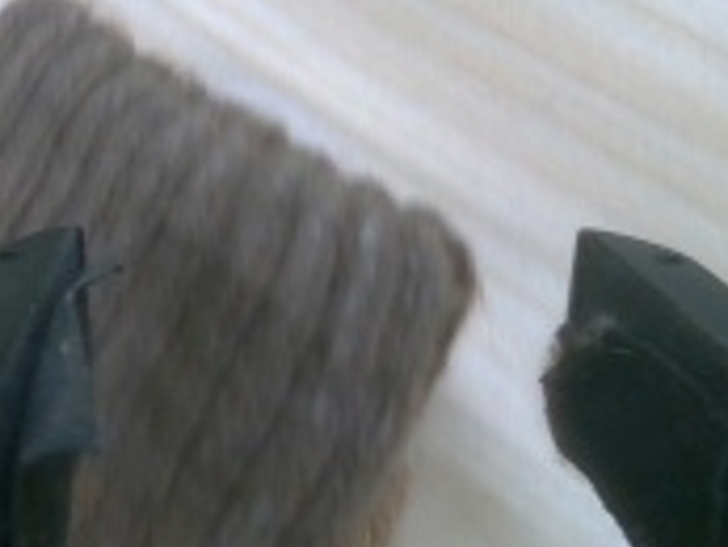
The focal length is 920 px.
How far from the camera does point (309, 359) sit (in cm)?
10.8

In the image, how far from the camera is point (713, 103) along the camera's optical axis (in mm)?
169

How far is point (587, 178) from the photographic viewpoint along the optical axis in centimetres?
16.4

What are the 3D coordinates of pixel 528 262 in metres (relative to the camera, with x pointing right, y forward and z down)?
(0.027, 0.158, -0.002)

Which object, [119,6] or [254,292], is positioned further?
[119,6]

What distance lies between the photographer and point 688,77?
171 mm

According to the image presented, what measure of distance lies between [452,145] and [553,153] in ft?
0.057

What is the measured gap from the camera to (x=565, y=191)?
0.534 feet

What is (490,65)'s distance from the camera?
17.0 centimetres

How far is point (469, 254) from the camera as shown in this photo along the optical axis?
0.513 ft

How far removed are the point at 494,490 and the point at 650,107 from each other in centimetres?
7.3

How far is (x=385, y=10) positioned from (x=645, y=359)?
0.105m

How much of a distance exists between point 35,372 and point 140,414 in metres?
0.041

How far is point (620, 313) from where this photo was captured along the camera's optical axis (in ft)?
0.304

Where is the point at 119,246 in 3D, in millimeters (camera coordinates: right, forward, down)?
(-34, 123, -4)

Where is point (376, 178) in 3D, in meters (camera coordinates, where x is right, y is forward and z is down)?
(0.002, 0.162, -0.017)

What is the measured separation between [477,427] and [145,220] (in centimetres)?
6.3

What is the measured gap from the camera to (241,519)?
10.5 centimetres
